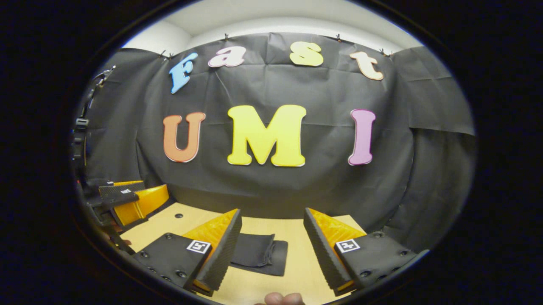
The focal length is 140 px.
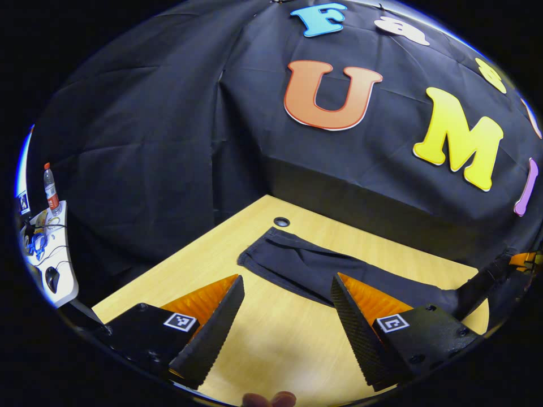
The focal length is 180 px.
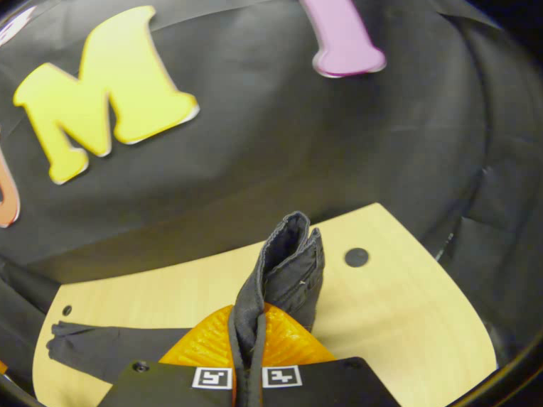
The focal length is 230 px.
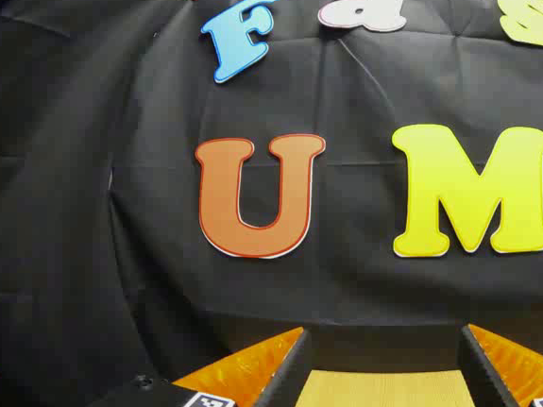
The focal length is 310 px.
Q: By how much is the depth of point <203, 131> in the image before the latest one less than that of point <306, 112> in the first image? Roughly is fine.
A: 240 mm
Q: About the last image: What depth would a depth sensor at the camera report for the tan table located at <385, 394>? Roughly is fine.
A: roughly 458 mm
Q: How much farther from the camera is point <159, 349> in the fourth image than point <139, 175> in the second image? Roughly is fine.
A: 192 mm
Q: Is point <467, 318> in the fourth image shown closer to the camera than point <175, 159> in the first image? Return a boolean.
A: true
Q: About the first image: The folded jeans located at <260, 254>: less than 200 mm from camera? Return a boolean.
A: false
